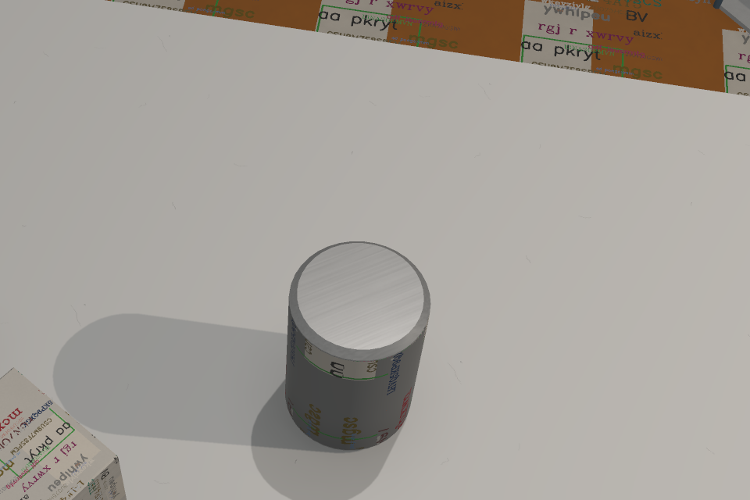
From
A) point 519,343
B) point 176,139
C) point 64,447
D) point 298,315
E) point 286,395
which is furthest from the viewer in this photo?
point 176,139

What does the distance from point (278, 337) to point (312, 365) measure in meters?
0.110

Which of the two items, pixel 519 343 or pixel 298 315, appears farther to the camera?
pixel 519 343

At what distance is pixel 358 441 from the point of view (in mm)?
709

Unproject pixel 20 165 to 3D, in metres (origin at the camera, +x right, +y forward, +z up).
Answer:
(-0.231, 0.822, 0.055)

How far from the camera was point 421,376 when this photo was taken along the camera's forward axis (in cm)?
75.4

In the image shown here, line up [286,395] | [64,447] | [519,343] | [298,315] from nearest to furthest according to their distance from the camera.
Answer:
[64,447], [298,315], [286,395], [519,343]

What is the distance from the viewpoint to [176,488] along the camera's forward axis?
2.299 feet

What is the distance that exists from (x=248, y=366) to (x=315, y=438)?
0.064m

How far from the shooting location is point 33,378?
2.406 feet

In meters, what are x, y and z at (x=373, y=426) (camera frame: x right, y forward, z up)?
(-0.001, 0.699, -0.098)

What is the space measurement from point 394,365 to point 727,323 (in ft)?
0.842

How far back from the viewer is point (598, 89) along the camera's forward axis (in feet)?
2.956

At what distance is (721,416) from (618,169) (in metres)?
0.191

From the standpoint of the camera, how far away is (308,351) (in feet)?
2.122

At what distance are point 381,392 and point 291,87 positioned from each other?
29.1 cm

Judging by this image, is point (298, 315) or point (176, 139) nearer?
point (298, 315)

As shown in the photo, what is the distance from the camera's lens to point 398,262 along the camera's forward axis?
66.6cm

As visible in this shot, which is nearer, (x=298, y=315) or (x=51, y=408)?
(x=51, y=408)

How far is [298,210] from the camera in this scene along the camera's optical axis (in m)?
0.818

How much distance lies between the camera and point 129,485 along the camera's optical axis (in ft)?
2.295

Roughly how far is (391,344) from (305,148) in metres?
0.247

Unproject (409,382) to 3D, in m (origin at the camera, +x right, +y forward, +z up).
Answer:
(0.019, 0.686, -0.072)
